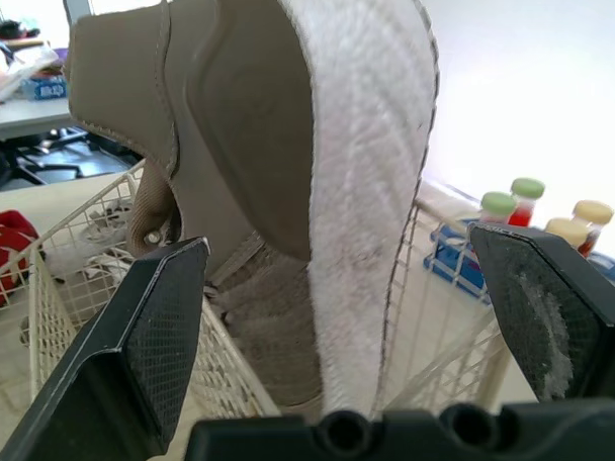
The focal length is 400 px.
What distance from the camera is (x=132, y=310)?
65 millimetres

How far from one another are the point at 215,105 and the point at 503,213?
1.214 feet

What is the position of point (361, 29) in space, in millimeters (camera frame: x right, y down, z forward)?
(13, -47, 92)

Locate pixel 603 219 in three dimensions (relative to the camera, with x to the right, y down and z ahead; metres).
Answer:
(0.293, -0.011, 0.381)

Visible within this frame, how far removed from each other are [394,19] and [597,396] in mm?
88

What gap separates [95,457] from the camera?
5.8cm

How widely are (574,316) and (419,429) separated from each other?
3.4cm

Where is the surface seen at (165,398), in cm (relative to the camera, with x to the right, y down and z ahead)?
(-2.5, 3.0, 7.0)

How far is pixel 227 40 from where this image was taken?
0.10 meters

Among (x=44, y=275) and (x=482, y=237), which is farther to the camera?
(x=44, y=275)

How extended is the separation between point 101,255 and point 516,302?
16.18 inches

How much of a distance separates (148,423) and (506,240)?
0.257 feet

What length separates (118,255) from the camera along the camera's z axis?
1.345 feet

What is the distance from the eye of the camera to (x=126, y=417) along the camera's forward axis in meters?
0.06

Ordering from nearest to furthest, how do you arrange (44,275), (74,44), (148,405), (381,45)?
(148,405) → (381,45) → (74,44) → (44,275)

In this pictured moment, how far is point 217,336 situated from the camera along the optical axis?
5.82 inches

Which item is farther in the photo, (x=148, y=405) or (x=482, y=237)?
(x=482, y=237)

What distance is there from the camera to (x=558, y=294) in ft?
0.22

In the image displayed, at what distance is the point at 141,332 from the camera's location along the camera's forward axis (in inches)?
2.52

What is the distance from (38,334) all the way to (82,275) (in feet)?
0.66

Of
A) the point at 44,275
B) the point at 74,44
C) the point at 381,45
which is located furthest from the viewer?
the point at 44,275

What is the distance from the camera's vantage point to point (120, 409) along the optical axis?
62mm

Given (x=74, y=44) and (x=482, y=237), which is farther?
(x=74, y=44)
